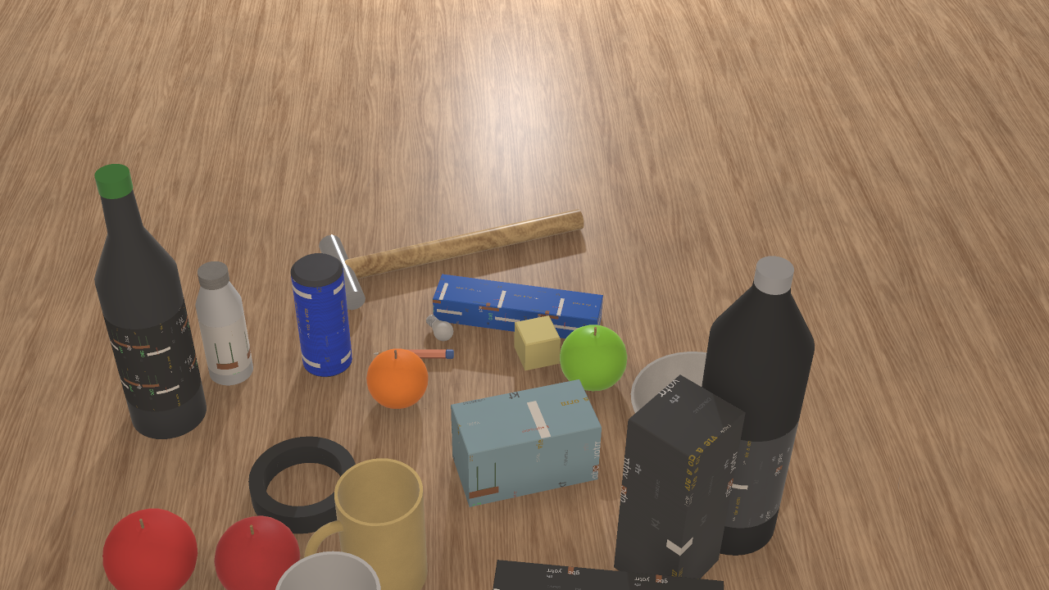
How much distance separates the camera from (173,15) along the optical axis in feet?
6.421

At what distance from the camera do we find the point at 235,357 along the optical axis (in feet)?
4.327

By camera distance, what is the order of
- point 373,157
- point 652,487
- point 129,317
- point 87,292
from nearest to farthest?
point 652,487
point 129,317
point 87,292
point 373,157

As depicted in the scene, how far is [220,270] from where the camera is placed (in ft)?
4.162

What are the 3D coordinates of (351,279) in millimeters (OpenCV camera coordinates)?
(-196, -17, 1436)

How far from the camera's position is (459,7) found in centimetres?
198.9

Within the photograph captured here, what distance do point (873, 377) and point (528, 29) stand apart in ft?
2.779

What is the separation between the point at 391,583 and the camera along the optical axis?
3.638 feet

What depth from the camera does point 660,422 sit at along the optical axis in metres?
1.035

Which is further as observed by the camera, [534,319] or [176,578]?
[534,319]

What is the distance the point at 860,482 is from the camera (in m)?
1.250

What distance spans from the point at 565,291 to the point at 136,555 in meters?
0.551

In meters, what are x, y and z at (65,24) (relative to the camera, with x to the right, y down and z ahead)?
(-0.701, -0.413, 1.929)

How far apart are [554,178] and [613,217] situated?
0.362 ft

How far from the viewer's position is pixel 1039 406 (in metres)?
1.334

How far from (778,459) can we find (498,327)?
1.349ft

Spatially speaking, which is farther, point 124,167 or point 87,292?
point 87,292
